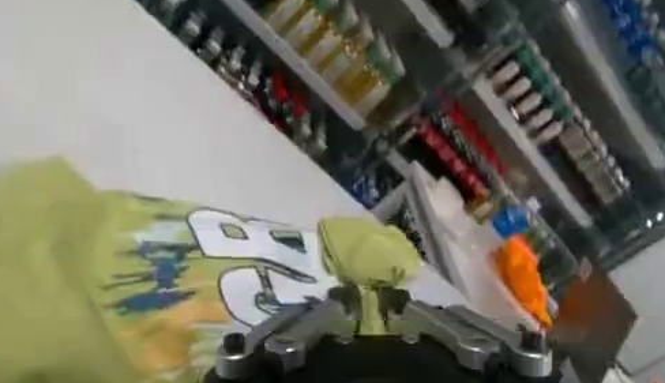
| camera distance difference the spot at <431, 168> vs the spot at <141, 70> | 1.12 m |
| camera distance difference the spot at <330, 166> vs the spot at <504, 224> | 0.39 m |
| camera distance difference the spot at <410, 177> vs the spot at <570, 319> | 0.31 m |
| the spot at <341, 27> to the spot at <410, 177> straight line | 0.48 m |
| range to the spot at <341, 27> | 1.28 m |
| the spot at <330, 166> → the spot at <504, 224> length | 0.59 m |
